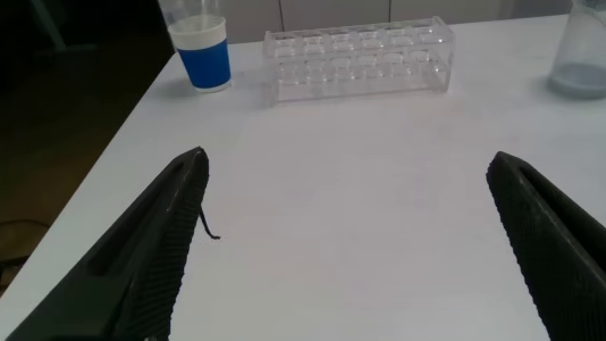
<question>Tell me the distance between the camera and point (322,23). Measure in m. Leave out the unit.</question>
<answer>1.368</answer>
<question>How far does the camera sit from point (286,211)? Measure in m. Leave out the unit.</question>
<answer>0.342</answer>
<question>Tell me the distance from the viewpoint to point (323,186). Measure in m. Leave out the unit.</question>
<answer>0.361</answer>
<question>I need the depth offset of point (115,110) relative to point (234,123), please. Measure in m. Leave out the unit.</question>
<answer>1.652</answer>
<question>Distance of point (201,305) from the lens? Measure in m. Leave out the unit.</question>
<answer>0.277</answer>
<question>How far away does point (277,151) sit from the point where this was shot? Measure in m. Leave out the unit.</question>
<answer>0.414</answer>
